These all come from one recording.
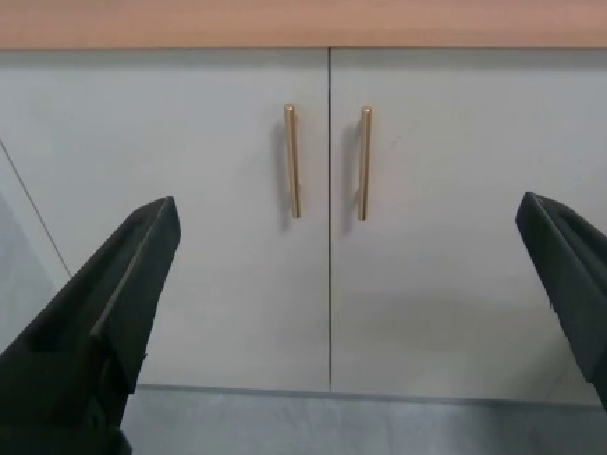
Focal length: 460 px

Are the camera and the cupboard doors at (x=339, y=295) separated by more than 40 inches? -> no
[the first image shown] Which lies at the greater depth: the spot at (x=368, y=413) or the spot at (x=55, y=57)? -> the spot at (x=368, y=413)
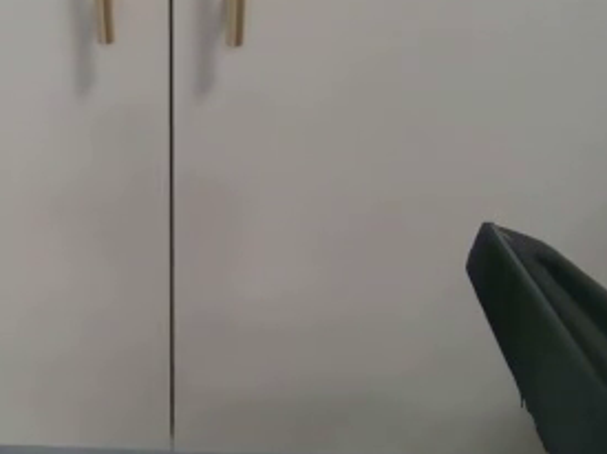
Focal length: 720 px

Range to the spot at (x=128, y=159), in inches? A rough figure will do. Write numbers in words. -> twenty-two inches
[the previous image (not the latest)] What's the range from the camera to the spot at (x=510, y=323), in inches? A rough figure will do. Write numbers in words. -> twenty-nine inches
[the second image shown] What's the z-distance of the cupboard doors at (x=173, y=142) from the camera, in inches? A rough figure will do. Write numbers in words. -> twenty-two inches
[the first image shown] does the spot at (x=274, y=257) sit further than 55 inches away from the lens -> no
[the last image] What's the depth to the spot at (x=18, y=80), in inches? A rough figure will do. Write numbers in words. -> twenty inches
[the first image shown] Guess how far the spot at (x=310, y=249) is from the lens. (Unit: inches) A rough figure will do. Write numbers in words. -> twenty-six inches
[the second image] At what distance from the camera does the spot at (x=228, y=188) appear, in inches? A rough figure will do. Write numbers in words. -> twenty-three inches
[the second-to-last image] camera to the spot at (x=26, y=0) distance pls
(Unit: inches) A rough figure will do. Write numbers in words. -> twenty-three inches
